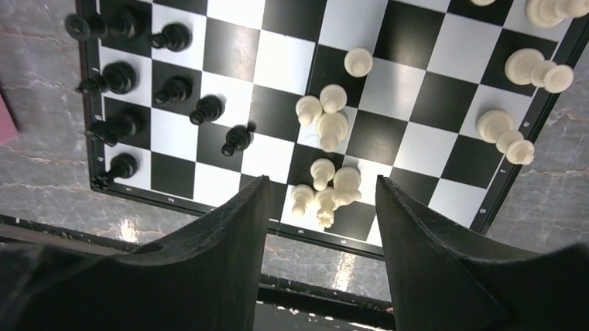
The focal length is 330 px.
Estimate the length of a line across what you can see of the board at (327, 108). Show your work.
True span ≈ 28.7 cm
Endpoints: (86, 108), (550, 108)
Span in pixels = 550 - 86 = 464 px
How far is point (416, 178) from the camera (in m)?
0.216
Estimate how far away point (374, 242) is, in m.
0.240
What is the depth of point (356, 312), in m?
0.294
